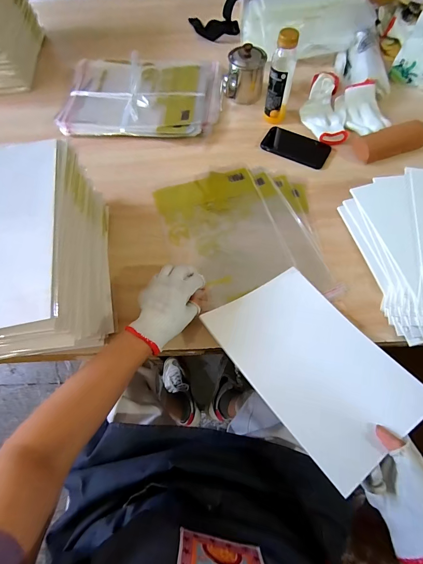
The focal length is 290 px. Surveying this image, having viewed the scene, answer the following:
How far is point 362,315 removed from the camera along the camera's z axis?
517 mm

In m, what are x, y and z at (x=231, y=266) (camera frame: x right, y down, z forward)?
(0.039, -0.031, 0.571)

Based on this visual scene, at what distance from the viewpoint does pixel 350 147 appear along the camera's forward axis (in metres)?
0.655

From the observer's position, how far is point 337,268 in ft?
1.773

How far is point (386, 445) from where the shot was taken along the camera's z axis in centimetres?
35.8

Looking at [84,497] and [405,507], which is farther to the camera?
[84,497]

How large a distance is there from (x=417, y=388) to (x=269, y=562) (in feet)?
0.953

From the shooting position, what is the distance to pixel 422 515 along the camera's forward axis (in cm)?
31.6

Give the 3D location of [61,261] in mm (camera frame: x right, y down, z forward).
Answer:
(-194, -27, 378)

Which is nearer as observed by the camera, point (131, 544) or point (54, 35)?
point (131, 544)

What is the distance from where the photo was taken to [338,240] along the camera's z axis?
1.857 ft

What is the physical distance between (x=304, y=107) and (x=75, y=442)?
2.633 feet

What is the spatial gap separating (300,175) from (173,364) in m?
0.703

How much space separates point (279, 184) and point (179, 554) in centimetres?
61.0

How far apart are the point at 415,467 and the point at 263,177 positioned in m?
0.548

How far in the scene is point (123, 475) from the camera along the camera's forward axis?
17.38 inches

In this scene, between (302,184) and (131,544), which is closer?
(131,544)

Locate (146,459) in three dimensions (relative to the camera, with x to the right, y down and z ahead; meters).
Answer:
(-0.099, 0.271, 0.446)

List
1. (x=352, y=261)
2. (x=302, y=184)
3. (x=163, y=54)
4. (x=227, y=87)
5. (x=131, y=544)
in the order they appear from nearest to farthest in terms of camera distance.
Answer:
(x=131, y=544) < (x=352, y=261) < (x=302, y=184) < (x=227, y=87) < (x=163, y=54)

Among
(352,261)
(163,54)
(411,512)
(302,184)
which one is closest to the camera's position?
(411,512)

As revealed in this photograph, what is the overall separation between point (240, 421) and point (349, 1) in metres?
1.012

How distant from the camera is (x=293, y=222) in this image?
1.915ft

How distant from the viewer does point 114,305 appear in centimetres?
51.2
